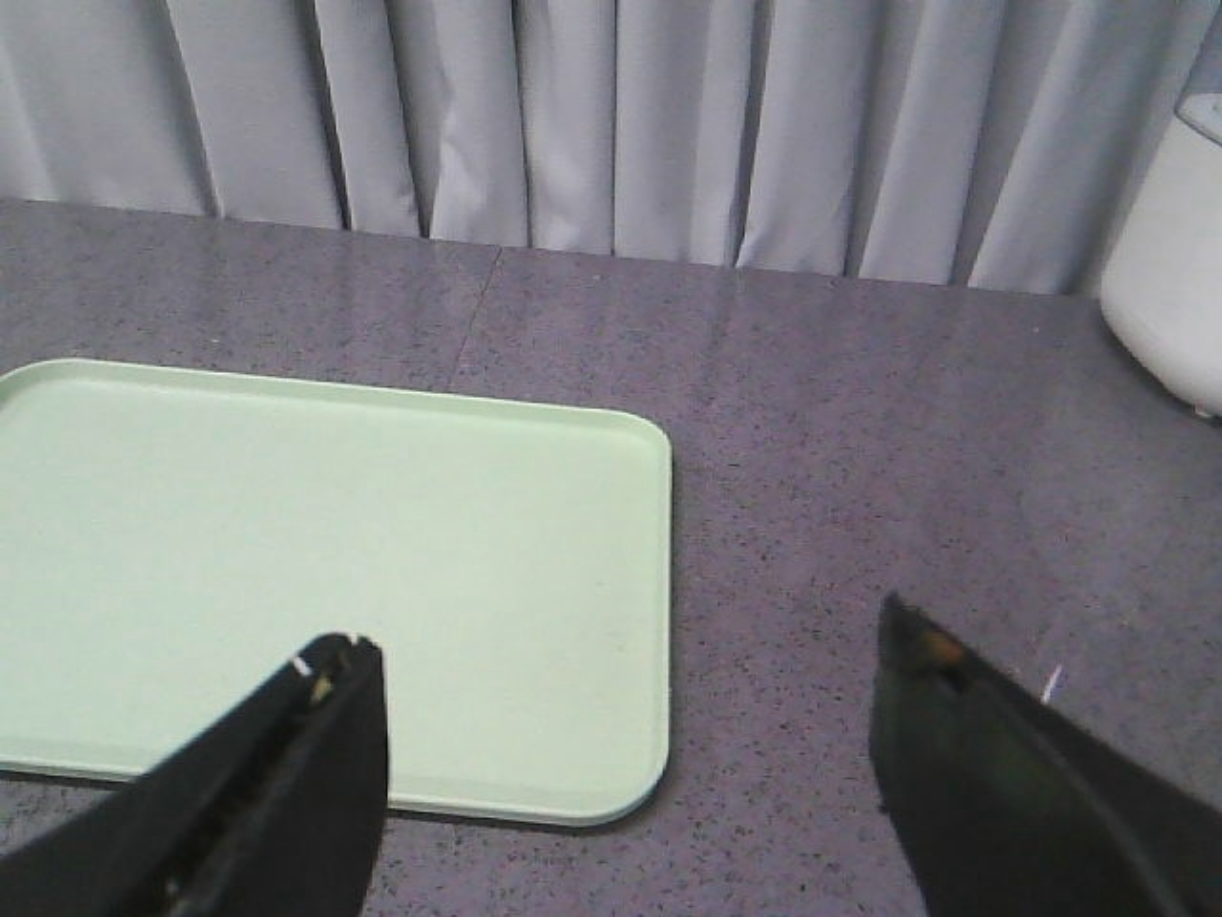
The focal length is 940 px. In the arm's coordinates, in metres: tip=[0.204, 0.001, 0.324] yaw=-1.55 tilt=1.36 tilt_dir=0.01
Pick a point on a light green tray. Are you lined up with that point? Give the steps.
Light green tray: pixel (201, 520)
Spot straight below the gripper: below the picture
Offset right in the picture ≈ -0.191 m
Offset up in the picture ≈ 0.280 m
Picture right, in the arm's axes = (cos(yaw), sin(yaw)) = (cos(-1.55), sin(-1.55)) = (0.021, -1.000)
Picture up, in the arm's axes = (-sin(yaw), cos(yaw)) = (1.000, 0.021)
Move = offset right × picture right + offset up × picture up = -0.191 × (0.021, -1.000) + 0.280 × (1.000, 0.021) = (0.276, 0.197) m
New position = tip + move = (0.204, 0.001) + (0.276, 0.197) = (0.480, 0.198) m
Distance to move = √(0.276² + 0.197²) = 0.339 m
Lined up (within 0.02 m)? 0.339 ≥ 0.02, so no
